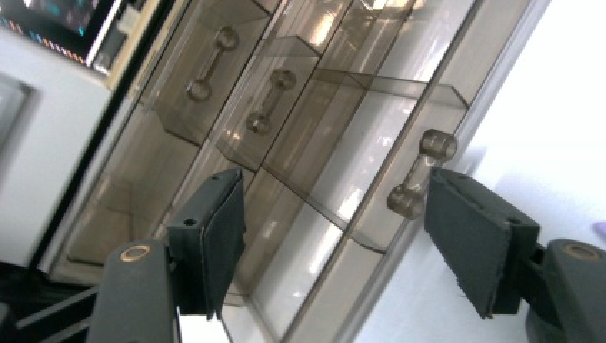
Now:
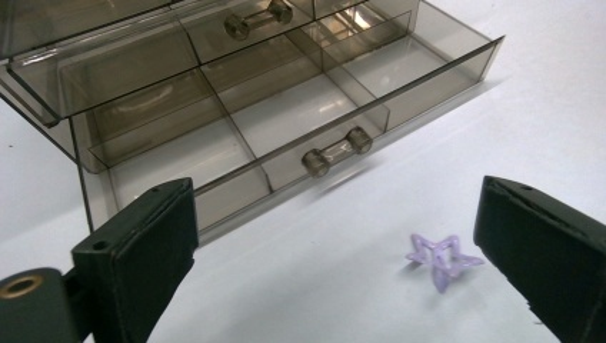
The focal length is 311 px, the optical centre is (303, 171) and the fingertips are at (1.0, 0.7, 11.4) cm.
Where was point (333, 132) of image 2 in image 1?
[404, 155]
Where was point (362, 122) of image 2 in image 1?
[431, 117]
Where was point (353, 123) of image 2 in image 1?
[419, 131]
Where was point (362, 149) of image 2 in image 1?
[447, 153]
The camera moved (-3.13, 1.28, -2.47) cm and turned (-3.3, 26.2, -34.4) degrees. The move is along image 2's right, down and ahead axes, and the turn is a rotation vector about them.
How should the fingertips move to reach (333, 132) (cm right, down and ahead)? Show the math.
Same point in image 1: (404, 155)
Lens distortion: small
With the camera's turn undone = (404, 155) rotated by (3.3, -26.2, 34.4) degrees = (263, 155)
Parallax in x = 263 − 333 = -70 px
Pixels from centre = 263 − 303 = -40 px
Depth = (focal length × move right − pixels from centre × move ahead) / parallax = (311 × (-3.13) − (-40) × (-2.47)) / (-70) = (-973.43 − 98.8) / (-70) = -1072.23 / (-70) = 15.3 cm
Right of the camera = (x − centre x) × depth / focal length = (333 − 303) × 15.3 / 311 = 1.5 cm
Down from the camera = (y − centre y) × depth / focal length = (132 − 171) × 15.3 / 311 = -1.9 cm
From the fingertips = (right, down, depth) − fingertips = (1.5, -1.9, 15.3) − (1.0, 0.7, 11.4) = (0.5, -2.6, 3.9) cm
Would closing now pinch that exact spot? no
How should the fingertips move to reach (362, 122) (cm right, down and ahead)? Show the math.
Same point in image 1: (431, 117)
Lens distortion: small
With the camera's turn undone = (431, 117) rotated by (3.3, -26.2, 34.4) degrees = (302, 140)
Parallax in x = 302 − 362 = -60 px
Pixels from centre = 302 − 303 = -1 px
Depth = (focal length × move right − pixels from centre × move ahead) / parallax = (311 × (-3.13) − (-1) × (-2.47)) / (-60) = (-973.43 − 2.47) / (-60) = -975.9 / (-60) = 16.3 cm
Right of the camera = (x − centre x) × depth / focal length = (362 − 303) × 16.3 / 311 = 3.1 cm
Down from the camera = (y − centre y) × depth / focal length = (122 − 171) × 16.3 / 311 = -2.6 cm
From the fingertips = (right, down, depth) − fingertips = (3.1, -2.6, 16.3) − (1.0, 0.7, 11.4) = (2.1, -3.3, 4.9) cm
Would closing now pinch that exact spot? no
